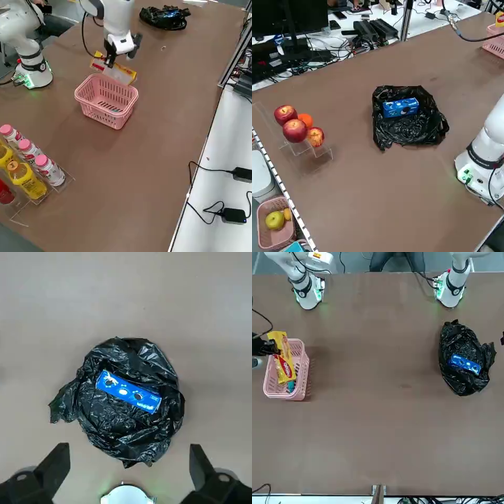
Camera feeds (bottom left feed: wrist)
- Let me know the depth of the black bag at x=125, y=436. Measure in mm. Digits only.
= 638
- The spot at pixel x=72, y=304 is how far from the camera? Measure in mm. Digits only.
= 558
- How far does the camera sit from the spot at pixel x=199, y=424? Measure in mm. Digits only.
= 630
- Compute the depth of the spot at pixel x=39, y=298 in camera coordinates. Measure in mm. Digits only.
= 561
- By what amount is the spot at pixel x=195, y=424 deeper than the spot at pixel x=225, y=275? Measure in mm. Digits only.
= 126
